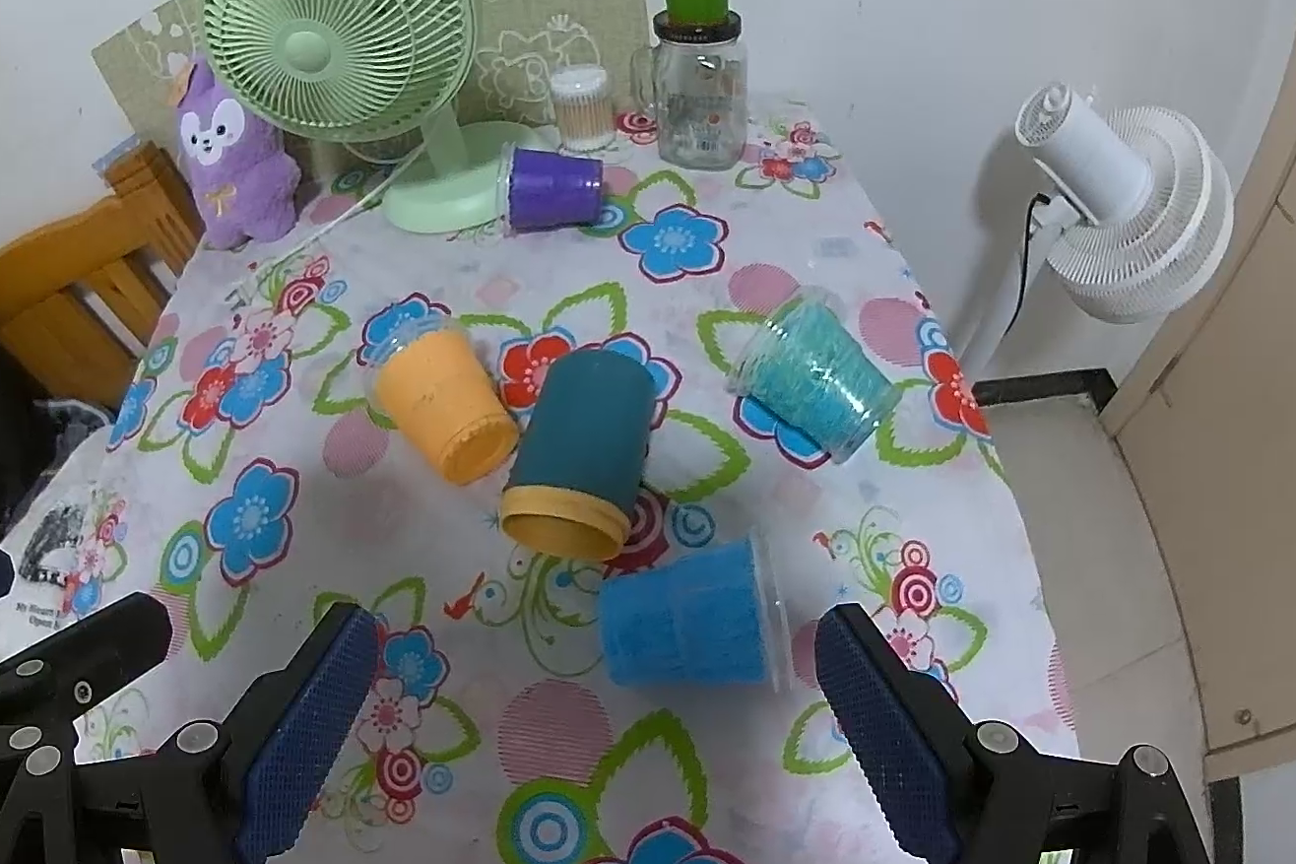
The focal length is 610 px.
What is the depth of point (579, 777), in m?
0.267
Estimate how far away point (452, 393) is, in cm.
33.1
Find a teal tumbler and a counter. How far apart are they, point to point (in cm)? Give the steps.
Teal tumbler: pixel (586, 453), depth ≈ 30.1 cm
Counter: pixel (975, 562), depth ≈ 29.1 cm
Gap in the image plane ≈ 22.8 cm
Depth gap = 30.1 − 29.1 = 1.0 cm
Straight-line distance = √(gap in the image plane² + depth gap²) = √(22.8² + 1.0²) = 22.8 cm
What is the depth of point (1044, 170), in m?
0.473
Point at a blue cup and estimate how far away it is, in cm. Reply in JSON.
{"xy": [689, 626], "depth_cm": 24.2}
